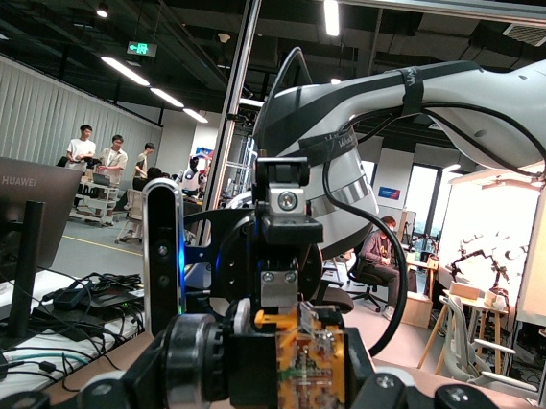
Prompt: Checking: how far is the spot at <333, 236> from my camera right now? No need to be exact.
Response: 15 in

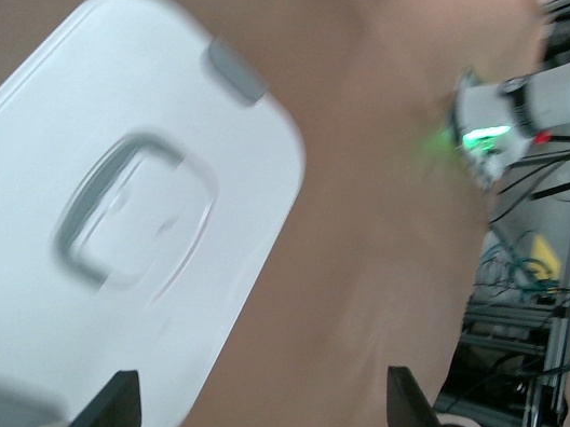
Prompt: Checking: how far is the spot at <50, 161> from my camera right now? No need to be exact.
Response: 11 in

